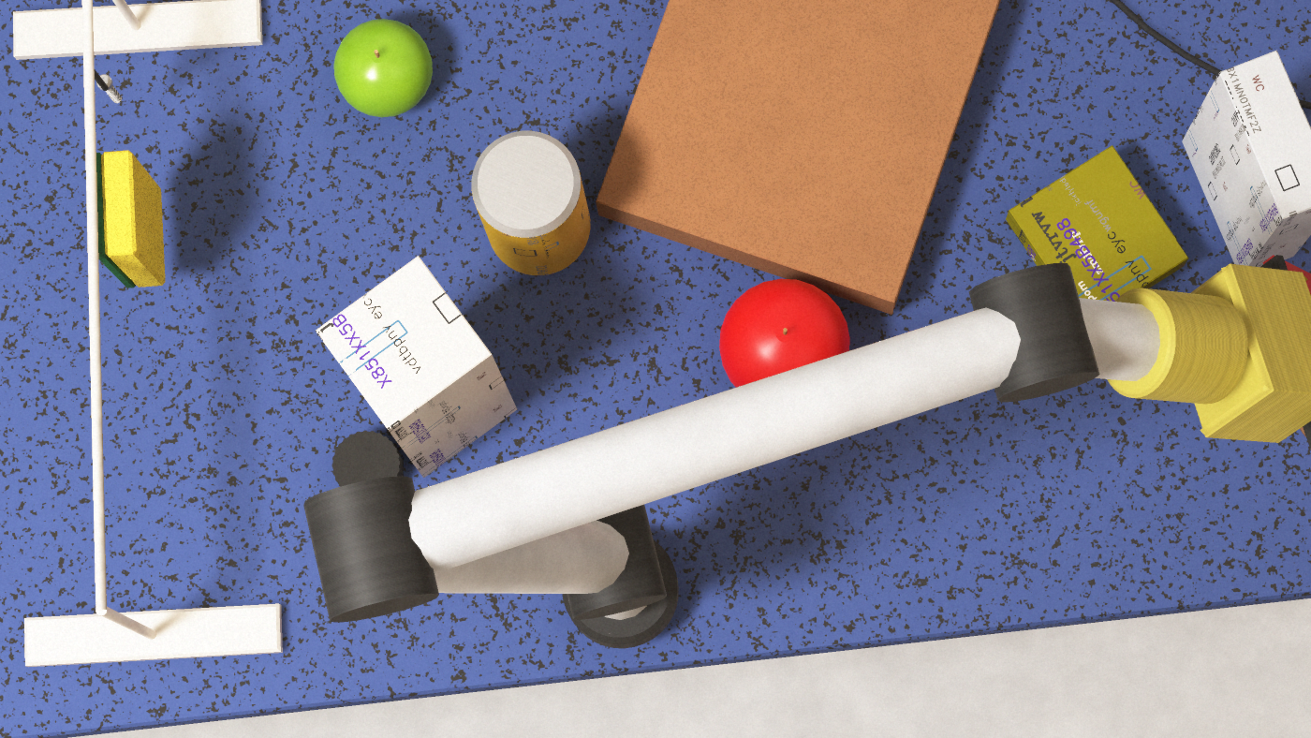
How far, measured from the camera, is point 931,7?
2012 millimetres

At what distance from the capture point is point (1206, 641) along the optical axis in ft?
8.83

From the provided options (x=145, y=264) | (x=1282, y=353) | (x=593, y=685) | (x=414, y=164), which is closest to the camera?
(x=1282, y=353)

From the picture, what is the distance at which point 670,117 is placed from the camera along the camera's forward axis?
6.577 feet

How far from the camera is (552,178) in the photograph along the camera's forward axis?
1.92 metres

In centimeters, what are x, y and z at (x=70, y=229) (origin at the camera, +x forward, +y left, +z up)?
(204.6, 37.5, 8.9)

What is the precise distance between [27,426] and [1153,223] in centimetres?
72.2

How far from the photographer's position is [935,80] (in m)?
2.00

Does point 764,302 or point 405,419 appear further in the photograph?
point 764,302

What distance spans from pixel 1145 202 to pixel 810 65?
22.7 cm

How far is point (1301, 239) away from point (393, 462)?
57.7cm

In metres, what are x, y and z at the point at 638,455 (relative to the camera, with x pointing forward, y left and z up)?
(1.577, 0.009, -0.043)

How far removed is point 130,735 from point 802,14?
1.03 metres

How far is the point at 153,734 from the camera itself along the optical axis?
270.6 cm

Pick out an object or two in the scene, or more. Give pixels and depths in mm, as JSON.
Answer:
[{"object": "bolt", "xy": [110, 90], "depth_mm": 1951}, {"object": "sponge", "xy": [129, 220], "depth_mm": 1882}]

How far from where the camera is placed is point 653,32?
2.06 meters

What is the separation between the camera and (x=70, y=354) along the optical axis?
2.03 meters

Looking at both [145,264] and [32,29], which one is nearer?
[145,264]
